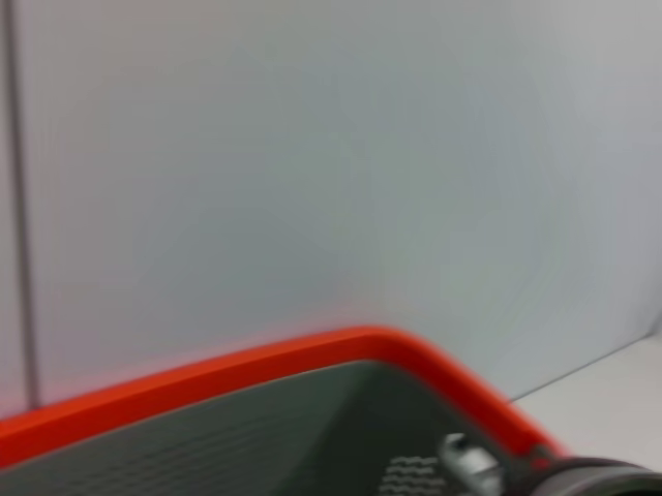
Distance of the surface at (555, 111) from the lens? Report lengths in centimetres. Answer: 44.1 cm
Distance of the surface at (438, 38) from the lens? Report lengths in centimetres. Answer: 33.7 cm
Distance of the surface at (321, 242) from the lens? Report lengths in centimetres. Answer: 35.7 cm
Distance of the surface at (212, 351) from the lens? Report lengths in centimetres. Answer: 34.6 cm
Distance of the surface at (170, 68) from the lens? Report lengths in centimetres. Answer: 25.8 cm
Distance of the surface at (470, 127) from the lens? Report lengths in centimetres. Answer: 39.1 cm
